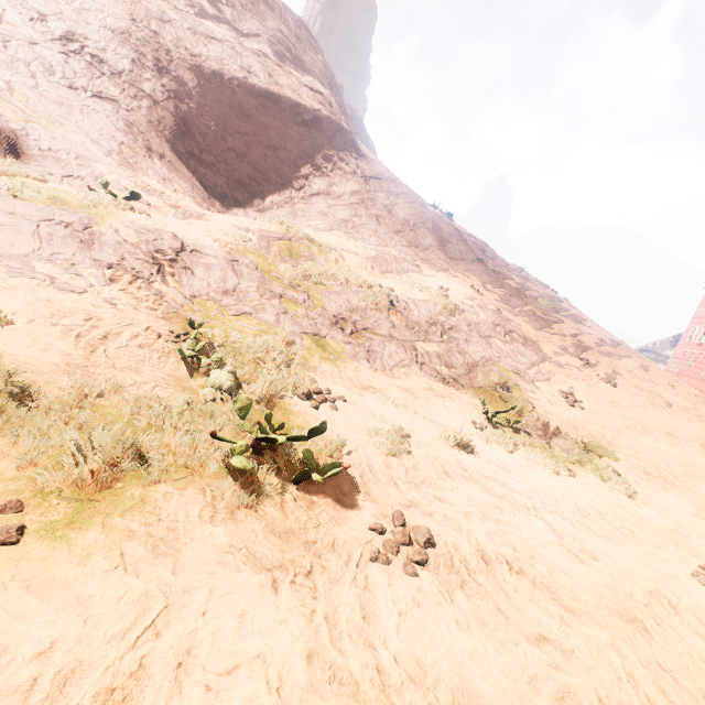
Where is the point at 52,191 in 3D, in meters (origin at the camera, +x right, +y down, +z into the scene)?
(-5.12, -2.75, 6.01)

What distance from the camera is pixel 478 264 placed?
16719 mm

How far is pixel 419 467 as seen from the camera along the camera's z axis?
14.6 ft

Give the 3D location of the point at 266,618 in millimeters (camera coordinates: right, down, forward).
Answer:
(-503, 1546, 2049)

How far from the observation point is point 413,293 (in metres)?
10.6

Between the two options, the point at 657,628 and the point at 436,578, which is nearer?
the point at 436,578

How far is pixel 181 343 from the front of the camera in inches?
207

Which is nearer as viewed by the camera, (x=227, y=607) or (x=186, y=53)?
(x=227, y=607)

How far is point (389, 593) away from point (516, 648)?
0.90 m

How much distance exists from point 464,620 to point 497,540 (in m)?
1.21

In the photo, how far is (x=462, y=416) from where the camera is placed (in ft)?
22.9

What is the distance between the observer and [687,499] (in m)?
6.53

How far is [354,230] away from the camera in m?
13.8

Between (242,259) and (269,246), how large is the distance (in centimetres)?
151

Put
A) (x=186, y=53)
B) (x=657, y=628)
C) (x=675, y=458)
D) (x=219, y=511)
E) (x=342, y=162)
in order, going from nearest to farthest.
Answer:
(x=219, y=511), (x=657, y=628), (x=675, y=458), (x=186, y=53), (x=342, y=162)

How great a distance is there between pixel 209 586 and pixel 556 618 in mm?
2640

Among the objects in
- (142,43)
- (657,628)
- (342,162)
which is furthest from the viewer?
(342,162)

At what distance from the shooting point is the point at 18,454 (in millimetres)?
2574

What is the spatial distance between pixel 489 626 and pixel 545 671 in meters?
0.38

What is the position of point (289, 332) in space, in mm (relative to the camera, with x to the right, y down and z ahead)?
(-1249, -402, 6949)

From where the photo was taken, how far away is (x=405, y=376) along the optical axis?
25.5 feet

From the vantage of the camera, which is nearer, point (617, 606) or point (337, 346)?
point (617, 606)

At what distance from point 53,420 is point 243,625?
7.94 feet
